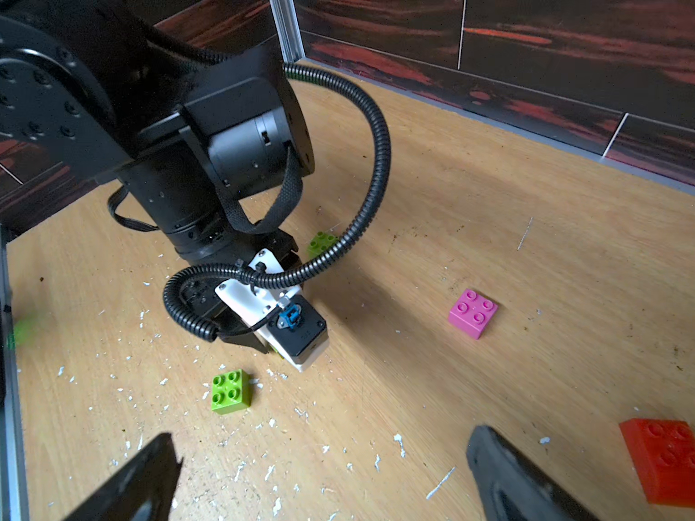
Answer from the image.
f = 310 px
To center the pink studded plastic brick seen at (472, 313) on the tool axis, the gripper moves 144 mm right and 73 mm down.
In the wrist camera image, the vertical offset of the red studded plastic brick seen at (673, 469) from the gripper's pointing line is 110 mm down.
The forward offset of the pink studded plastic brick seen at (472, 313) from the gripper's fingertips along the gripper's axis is 179 mm.
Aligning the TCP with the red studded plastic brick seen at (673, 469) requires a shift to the right.
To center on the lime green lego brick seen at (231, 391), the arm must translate left.
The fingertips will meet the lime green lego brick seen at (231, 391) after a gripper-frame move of 82 mm left, 140 mm down and 152 mm forward.
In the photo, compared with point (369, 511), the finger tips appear higher.
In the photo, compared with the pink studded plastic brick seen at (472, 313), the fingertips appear lower.
